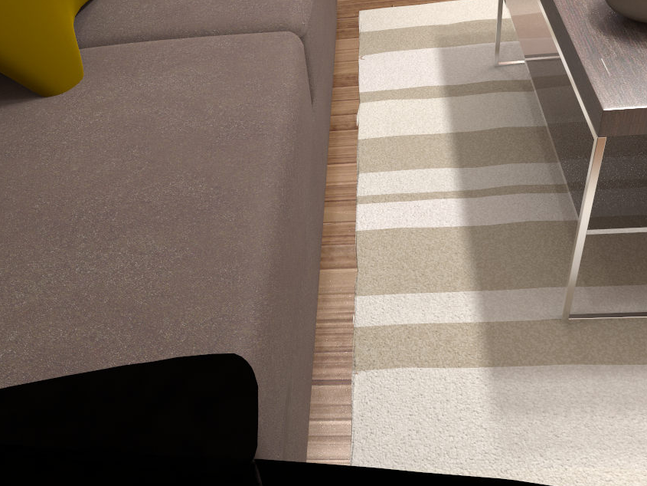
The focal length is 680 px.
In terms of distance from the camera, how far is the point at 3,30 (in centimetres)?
129

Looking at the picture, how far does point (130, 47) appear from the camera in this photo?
150cm

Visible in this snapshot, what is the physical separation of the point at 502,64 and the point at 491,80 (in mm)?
99

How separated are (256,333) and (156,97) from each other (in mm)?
605

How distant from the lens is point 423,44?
246 centimetres

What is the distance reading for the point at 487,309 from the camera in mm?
1561

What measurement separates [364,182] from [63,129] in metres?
0.92

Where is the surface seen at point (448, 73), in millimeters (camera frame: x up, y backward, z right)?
(573, -2302, 423)

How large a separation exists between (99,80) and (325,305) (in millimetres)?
718

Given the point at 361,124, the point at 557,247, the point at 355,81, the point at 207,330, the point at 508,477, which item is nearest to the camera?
the point at 207,330

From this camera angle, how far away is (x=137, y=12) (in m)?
1.62

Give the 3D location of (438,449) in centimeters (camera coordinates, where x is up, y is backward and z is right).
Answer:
(-40, -134, 22)

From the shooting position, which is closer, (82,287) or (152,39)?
(82,287)

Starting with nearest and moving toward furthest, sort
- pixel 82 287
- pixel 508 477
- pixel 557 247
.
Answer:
pixel 82 287, pixel 508 477, pixel 557 247

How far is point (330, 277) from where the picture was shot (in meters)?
1.70

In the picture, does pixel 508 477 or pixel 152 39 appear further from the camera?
pixel 152 39

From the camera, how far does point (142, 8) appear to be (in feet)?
5.36

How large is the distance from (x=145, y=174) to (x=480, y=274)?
873 mm

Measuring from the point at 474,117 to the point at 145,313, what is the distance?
146cm

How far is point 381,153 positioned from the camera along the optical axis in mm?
2028

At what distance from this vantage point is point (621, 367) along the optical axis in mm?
1418

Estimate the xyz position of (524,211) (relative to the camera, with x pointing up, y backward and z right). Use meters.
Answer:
(0.08, -1.78, 0.52)

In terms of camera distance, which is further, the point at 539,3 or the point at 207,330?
the point at 539,3
